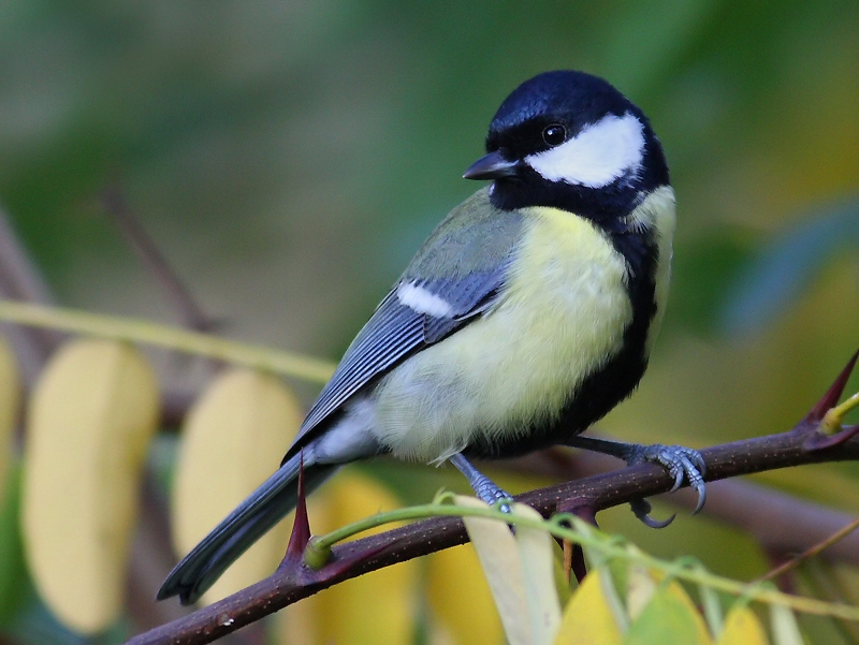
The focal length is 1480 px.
<question>Estimate the camera's range to pixel (856, 66).
[A] 701 mm
[B] 161 mm
[C] 336 mm
[D] 77 mm</question>
<answer>C</answer>
<question>camera to the bird distance pls
[A] 34 mm
[B] 69 mm
[C] 139 mm
[D] 280 mm</question>
<answer>D</answer>
<question>I want to know how far the yellow leaf at (86, 475) is from the bird at (500, 314).
[A] 81 mm
[B] 42 mm</question>
<answer>A</answer>
<question>How far does the yellow leaf at (86, 475) lie from the point of view of this shot?
[A] 625 mm
[B] 404 mm
[C] 967 mm
[D] 261 mm</question>
<answer>D</answer>
<question>Distance to pixel (683, 83) exceeds distance to pixel (102, 547) by how much?
[A] 190 mm
[B] 106 mm
[C] 59 mm
[D] 33 mm</question>
<answer>C</answer>
<question>From where this photo was taken, how far away is pixel (594, 280)?
[A] 273 mm
[B] 1076 mm
[C] 2135 mm
[D] 543 mm</question>
<answer>A</answer>
<question>Give me the direct distance from pixel (102, 547) to pixel (683, 83).
[A] 338 mm
[B] 154 mm</question>
<answer>B</answer>
<question>What is the true 3D distance from pixel (594, 280) to pixel (856, 66)?
[A] 28 mm
[B] 54 mm
[C] 104 mm
[D] 15 mm</question>
<answer>C</answer>
